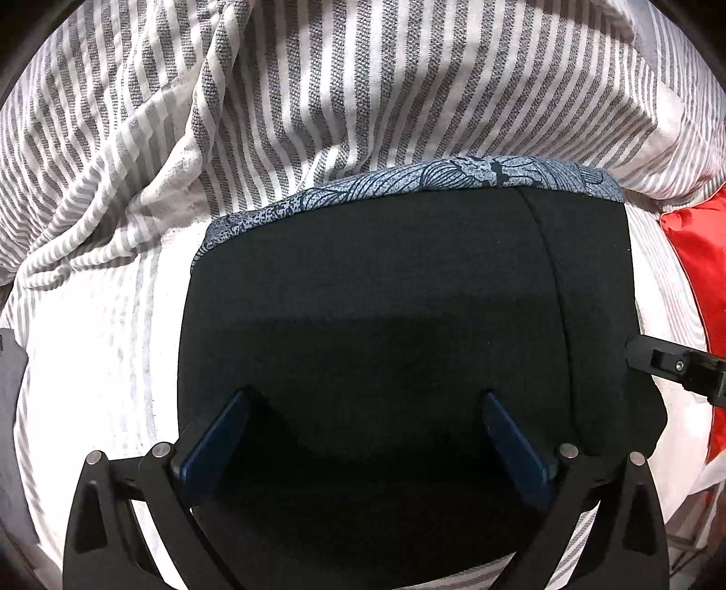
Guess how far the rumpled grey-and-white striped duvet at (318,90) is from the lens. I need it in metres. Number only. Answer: 0.128
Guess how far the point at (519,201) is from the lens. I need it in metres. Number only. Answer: 0.126
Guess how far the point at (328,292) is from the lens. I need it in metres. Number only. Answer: 0.118
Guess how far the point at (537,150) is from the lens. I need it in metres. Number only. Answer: 0.179
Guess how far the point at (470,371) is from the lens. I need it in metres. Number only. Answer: 0.105
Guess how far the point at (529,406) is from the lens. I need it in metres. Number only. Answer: 0.098
